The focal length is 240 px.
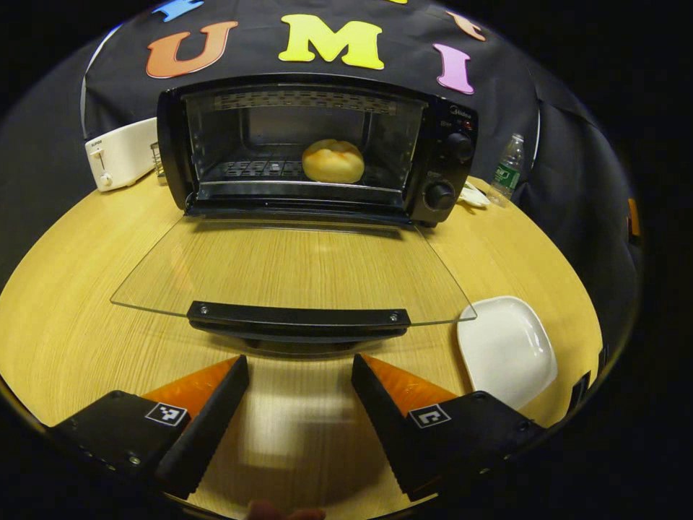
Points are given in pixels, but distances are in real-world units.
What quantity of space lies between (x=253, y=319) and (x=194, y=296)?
0.08 meters

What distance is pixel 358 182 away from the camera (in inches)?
9.45

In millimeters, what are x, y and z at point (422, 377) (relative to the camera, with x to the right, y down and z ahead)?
(56, 90, 135)

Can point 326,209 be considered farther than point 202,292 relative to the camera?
Yes

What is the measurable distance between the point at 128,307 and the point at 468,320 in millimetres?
289

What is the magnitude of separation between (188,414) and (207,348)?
7.5cm

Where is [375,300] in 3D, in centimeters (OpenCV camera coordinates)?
(2.3, 3.6, 18.0)

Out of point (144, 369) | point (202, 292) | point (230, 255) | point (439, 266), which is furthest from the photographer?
point (439, 266)

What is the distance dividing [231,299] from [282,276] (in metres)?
0.05

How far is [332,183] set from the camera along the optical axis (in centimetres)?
22.9

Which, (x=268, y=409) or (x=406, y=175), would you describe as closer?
(x=268, y=409)

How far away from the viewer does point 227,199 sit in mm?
210

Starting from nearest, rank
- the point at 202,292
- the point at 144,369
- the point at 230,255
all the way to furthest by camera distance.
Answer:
the point at 144,369 → the point at 202,292 → the point at 230,255

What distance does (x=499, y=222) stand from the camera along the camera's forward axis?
0.35 m

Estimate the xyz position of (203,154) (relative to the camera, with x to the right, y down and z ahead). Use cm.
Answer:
(-15.6, -14.1, 20.1)

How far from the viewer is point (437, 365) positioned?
143 mm

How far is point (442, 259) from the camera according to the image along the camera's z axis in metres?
0.23

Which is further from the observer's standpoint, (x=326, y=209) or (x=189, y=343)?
(x=326, y=209)

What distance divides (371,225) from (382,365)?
0.18 meters

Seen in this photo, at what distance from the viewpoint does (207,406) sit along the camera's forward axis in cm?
6.8

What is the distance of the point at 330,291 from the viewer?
18.1cm

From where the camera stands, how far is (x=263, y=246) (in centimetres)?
20.9

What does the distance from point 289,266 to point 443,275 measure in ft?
0.49
